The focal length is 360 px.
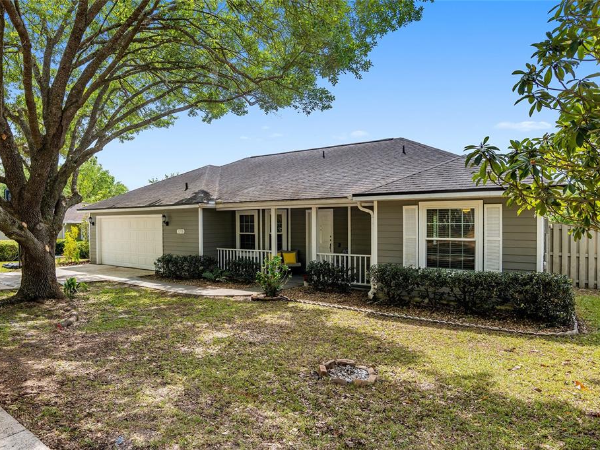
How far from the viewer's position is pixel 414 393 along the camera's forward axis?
4076mm

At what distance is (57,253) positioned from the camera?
77.2ft

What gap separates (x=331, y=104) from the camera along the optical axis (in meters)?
10.3

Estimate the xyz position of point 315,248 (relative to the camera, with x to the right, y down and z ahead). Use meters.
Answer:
(0.46, 0.67, 10.47)

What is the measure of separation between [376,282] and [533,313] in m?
3.17

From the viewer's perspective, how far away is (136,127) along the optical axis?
34.3 feet

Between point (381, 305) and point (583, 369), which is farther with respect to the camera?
point (381, 305)

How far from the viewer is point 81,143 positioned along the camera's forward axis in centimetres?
997

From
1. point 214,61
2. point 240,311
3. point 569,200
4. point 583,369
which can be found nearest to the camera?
point 569,200

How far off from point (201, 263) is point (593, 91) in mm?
11670

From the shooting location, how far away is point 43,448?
9.82ft

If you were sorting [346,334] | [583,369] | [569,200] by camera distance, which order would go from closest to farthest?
[569,200]
[583,369]
[346,334]

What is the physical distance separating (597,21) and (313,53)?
7054 millimetres

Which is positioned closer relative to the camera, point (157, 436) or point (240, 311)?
point (157, 436)

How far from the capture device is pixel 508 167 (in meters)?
3.04

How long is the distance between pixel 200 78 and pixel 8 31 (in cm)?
529

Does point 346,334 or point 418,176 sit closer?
point 346,334

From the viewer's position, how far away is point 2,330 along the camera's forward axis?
6.60 meters

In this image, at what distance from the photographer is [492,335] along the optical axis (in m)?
6.27

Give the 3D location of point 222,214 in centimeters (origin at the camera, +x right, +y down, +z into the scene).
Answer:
(-296, -42, 1392)

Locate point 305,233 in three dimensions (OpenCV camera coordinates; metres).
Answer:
(0.22, 0.30, 13.45)

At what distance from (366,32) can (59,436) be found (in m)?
8.91

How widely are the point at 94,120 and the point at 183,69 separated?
2927 mm
